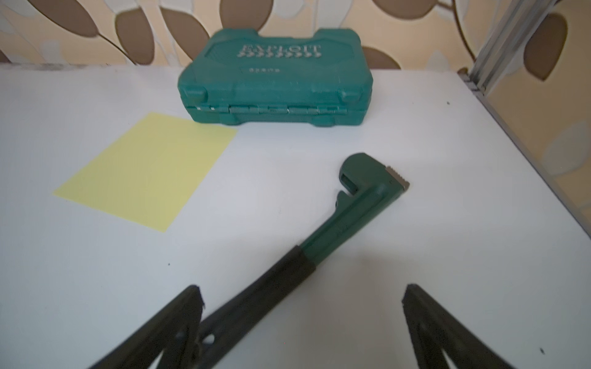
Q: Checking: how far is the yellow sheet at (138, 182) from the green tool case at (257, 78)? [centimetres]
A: 17.6 cm
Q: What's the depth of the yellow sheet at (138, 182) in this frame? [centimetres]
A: 22.8 cm
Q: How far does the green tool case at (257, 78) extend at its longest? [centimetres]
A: 24.3 cm
